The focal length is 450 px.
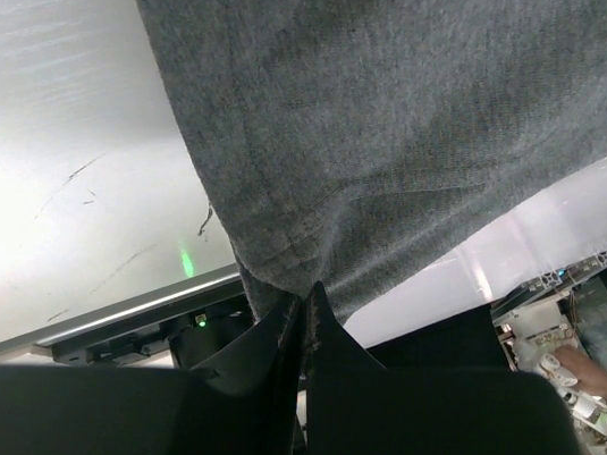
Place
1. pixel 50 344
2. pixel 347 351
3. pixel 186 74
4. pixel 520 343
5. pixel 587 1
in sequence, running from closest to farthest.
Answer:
pixel 347 351
pixel 186 74
pixel 587 1
pixel 50 344
pixel 520 343

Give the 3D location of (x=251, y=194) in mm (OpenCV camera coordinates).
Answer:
(-18, -12, 159)

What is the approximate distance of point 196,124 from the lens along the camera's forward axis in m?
0.138

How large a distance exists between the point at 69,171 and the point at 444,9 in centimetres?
13.8

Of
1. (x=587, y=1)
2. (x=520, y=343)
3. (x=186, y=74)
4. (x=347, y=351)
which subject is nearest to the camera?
(x=347, y=351)

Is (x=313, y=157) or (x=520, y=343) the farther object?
(x=520, y=343)

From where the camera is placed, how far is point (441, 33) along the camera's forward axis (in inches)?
5.75

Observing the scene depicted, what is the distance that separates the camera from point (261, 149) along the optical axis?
0.153 meters

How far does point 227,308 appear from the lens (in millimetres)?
305

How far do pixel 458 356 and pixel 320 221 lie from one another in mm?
811

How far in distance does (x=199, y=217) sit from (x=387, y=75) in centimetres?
11.5

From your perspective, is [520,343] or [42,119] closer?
[42,119]

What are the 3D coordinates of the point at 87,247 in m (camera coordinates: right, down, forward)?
(-0.100, 0.010, 0.210)

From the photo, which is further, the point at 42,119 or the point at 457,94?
the point at 457,94

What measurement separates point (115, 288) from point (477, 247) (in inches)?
12.98

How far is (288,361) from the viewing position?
80 millimetres

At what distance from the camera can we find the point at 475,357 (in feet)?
2.908

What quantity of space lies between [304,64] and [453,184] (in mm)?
92

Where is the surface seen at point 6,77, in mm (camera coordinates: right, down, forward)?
(-79, -40, 122)

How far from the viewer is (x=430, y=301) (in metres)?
0.621

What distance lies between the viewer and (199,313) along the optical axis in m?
0.301

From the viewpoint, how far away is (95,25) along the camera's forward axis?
0.117 meters

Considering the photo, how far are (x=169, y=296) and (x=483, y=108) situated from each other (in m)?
0.220
